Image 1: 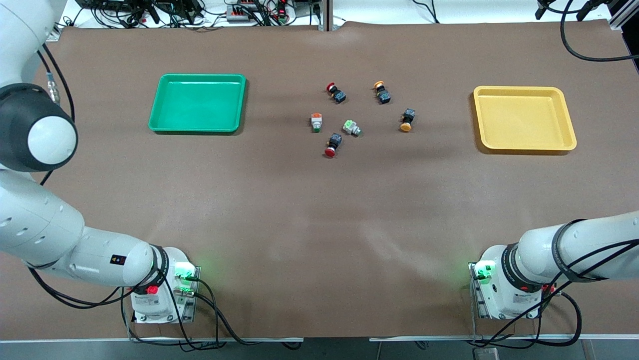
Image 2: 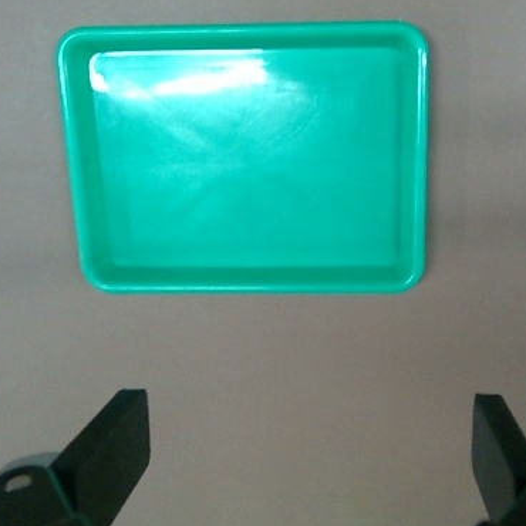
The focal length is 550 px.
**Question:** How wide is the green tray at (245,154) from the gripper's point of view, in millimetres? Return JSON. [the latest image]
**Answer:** {"estimate_mm": 339}

